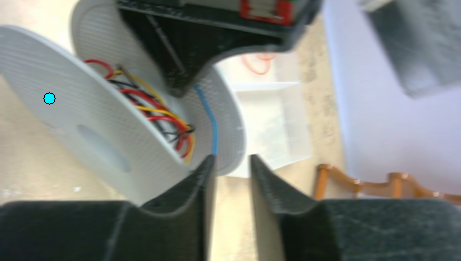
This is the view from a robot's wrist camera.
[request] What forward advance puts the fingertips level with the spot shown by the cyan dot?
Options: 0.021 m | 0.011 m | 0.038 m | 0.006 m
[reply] 0.038 m
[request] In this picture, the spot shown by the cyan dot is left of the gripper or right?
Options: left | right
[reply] left
